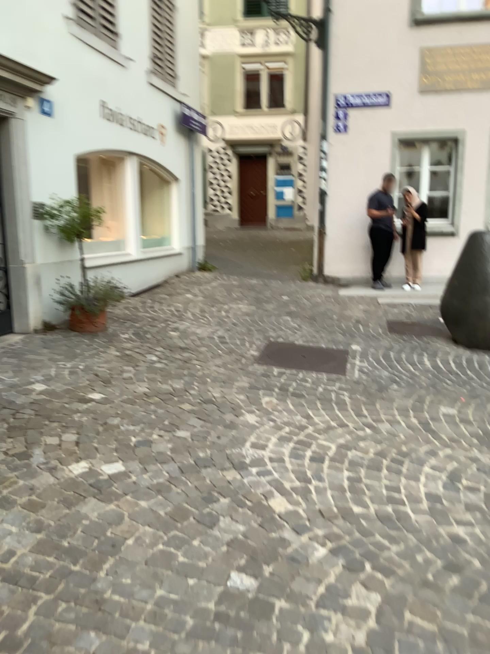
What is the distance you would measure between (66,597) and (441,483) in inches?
81.3

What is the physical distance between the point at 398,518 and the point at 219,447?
107 cm

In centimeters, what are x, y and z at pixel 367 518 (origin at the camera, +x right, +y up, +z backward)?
(58, -93, -258)

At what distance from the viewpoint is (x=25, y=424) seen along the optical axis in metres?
3.21

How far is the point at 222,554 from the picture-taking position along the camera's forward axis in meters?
2.20

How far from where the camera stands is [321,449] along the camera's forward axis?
10.7 ft

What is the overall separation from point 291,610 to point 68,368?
296 cm

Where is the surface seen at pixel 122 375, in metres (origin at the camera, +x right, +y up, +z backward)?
(-0.98, -0.40, -4.26)

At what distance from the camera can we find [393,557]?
7.61 feet

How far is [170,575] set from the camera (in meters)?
2.06

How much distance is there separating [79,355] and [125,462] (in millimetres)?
2091

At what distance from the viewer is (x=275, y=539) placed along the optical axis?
7.67ft

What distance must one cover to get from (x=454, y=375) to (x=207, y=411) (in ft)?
8.16

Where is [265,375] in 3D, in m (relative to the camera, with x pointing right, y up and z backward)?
(0.16, -0.43, -4.56)

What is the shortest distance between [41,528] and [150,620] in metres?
0.69

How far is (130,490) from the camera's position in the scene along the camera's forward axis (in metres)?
2.59

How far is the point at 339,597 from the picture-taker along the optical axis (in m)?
2.03

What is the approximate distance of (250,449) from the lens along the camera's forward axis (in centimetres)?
316
